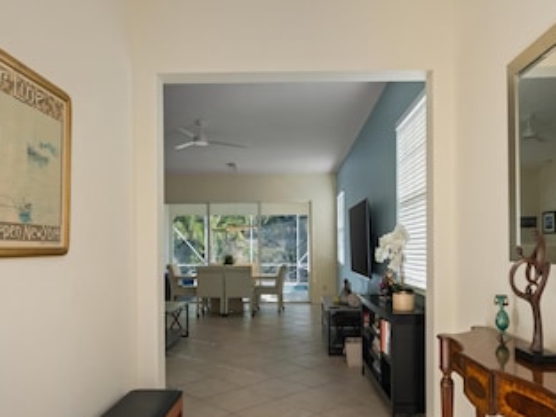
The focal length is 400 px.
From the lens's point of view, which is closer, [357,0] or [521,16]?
[521,16]

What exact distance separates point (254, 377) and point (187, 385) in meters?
0.69

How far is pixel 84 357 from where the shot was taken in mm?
1974

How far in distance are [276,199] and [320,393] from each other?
6584 mm

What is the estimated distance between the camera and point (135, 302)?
2697 millimetres

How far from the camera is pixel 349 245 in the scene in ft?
22.8

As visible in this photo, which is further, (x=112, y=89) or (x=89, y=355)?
(x=112, y=89)

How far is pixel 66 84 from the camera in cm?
200

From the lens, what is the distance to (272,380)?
3.93 metres

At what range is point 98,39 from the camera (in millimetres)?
2361

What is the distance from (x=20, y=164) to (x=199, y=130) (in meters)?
4.45

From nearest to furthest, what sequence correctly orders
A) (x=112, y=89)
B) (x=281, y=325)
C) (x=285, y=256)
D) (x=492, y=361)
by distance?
(x=492, y=361) → (x=112, y=89) → (x=281, y=325) → (x=285, y=256)

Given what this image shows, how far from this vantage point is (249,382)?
3.89m

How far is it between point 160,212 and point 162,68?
970 mm

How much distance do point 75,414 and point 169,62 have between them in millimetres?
2211

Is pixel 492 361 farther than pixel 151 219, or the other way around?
pixel 151 219

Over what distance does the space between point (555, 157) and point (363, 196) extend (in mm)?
4568

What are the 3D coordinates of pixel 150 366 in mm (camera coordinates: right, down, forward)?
(-873, 1096, 2657)

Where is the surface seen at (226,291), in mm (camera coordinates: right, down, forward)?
(-1022, 1712, 7856)

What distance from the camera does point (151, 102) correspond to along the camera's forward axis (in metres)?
2.83

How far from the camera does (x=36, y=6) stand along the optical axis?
5.92ft

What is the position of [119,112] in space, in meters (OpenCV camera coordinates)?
(-0.98, -0.57, 2.60)

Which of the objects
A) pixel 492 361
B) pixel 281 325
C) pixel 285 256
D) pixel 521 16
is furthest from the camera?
pixel 285 256
